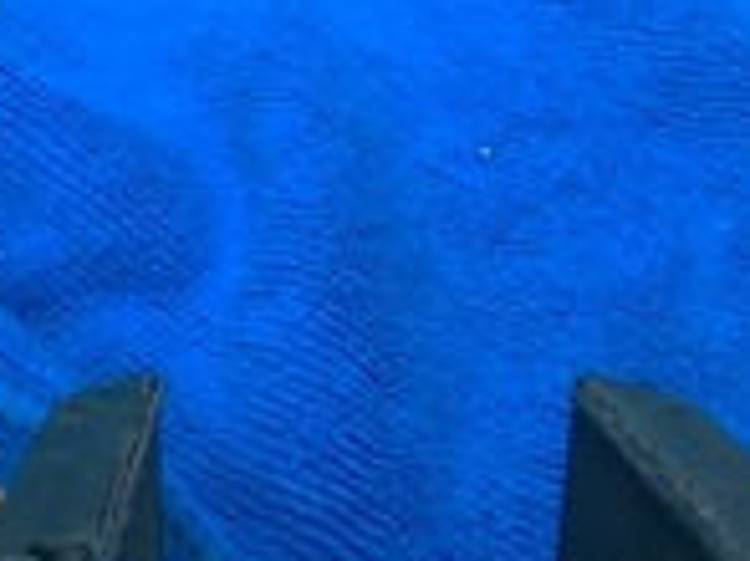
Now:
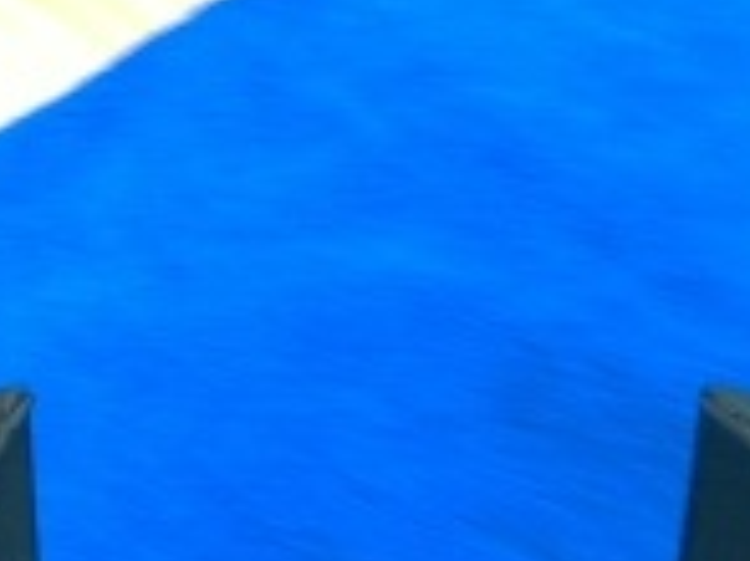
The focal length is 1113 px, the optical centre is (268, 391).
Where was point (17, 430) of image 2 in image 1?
on the gripper
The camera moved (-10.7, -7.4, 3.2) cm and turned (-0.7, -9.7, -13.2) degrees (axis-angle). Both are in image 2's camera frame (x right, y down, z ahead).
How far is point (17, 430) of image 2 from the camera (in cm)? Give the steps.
In image 1: it moves with the camera, so can't triangulate
Depth ~ 9.4 cm
